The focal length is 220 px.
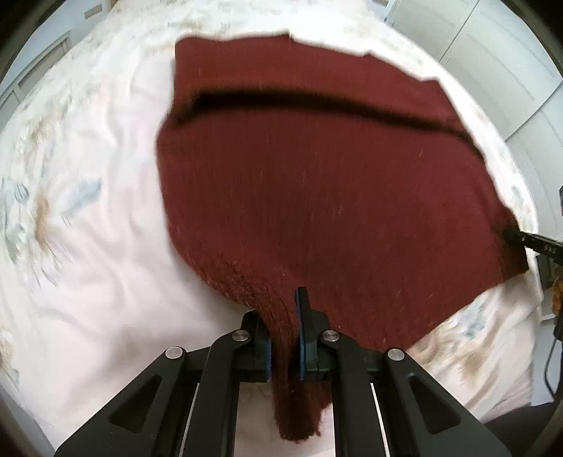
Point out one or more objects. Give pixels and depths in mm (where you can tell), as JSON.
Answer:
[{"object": "dark red knitted garment", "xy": [316, 196], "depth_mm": 145}, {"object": "pale floral bedsheet", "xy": [88, 246]}]

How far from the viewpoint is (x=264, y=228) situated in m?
0.131

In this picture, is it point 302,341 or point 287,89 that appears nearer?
point 302,341

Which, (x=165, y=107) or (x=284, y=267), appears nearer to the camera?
(x=284, y=267)

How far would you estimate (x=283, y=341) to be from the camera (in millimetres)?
78

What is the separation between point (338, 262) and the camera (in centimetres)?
13.1

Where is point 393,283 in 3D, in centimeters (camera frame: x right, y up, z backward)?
(7.6, -3.2, -13.2)

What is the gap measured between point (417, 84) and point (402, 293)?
0.363 meters

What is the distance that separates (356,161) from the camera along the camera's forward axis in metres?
0.164

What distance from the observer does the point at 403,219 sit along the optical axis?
15.1cm

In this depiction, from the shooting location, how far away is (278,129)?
0.161 meters

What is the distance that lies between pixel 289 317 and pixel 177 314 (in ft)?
0.306

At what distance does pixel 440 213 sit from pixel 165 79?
365 millimetres

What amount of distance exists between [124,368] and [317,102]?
0.280 m

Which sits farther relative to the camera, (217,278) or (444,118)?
(444,118)

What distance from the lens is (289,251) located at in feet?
0.420

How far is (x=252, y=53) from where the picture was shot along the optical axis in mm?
182

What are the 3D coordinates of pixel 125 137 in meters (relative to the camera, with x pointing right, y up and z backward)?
(-0.167, 0.104, -0.167)
